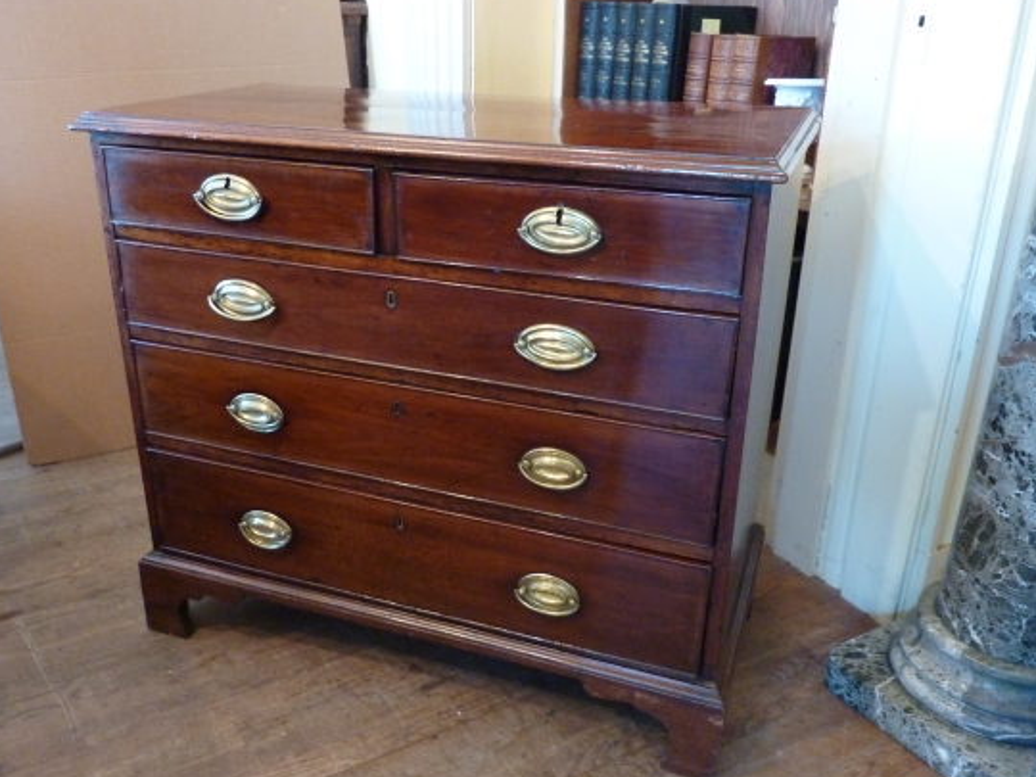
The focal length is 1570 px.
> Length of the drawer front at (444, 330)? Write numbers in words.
three feet
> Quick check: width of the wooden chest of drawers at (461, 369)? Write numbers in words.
three feet
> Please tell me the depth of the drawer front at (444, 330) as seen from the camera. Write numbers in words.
seven feet
